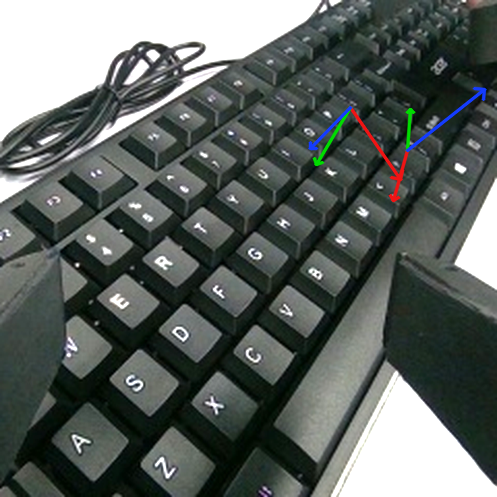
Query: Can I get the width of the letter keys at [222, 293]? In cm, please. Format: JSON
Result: {"value_cm": 1.7}
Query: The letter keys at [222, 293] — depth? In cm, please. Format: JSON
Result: {"value_cm": 13.3}
